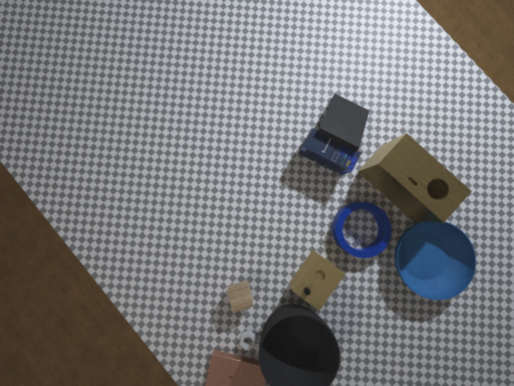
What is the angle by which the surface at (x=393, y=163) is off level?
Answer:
About 0°
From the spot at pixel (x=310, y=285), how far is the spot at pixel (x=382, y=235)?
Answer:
About 16.4 centimetres
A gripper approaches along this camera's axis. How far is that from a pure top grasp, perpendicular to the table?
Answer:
About 4°
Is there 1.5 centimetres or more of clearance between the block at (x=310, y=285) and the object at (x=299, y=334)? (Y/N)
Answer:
N
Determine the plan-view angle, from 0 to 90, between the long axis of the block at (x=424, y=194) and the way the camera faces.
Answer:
About 47°
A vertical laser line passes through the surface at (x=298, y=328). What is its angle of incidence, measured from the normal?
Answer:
About 0°
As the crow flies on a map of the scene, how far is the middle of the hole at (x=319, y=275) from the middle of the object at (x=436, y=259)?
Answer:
About 21.1 centimetres
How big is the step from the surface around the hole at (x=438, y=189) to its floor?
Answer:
About 4.2 centimetres
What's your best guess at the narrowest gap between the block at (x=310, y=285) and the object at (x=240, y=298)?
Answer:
About 7.4 centimetres
